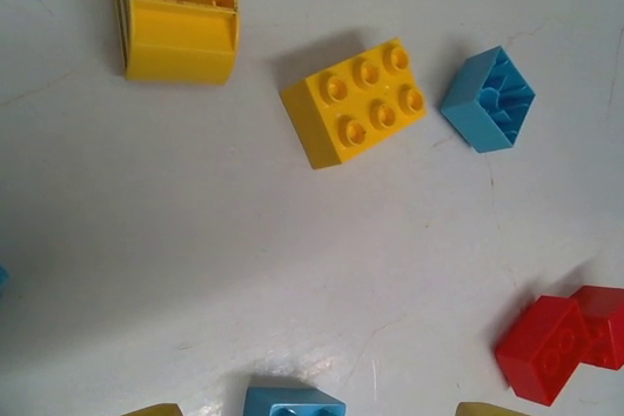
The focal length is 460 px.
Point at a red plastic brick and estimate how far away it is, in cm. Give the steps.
Pixel: (541, 350)
Opposite edges: (513, 389), (575, 301)
Apparent size = sqrt((575 - 513)**2 + (389 - 301)**2) = 108 px
Real size ~ 5.6 cm
Depth = focal length * real size / apparent size = 460 * 5.6 / 108 = 23.9 cm
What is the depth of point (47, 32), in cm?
13.1
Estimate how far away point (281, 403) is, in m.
0.15
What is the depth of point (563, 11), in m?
0.26
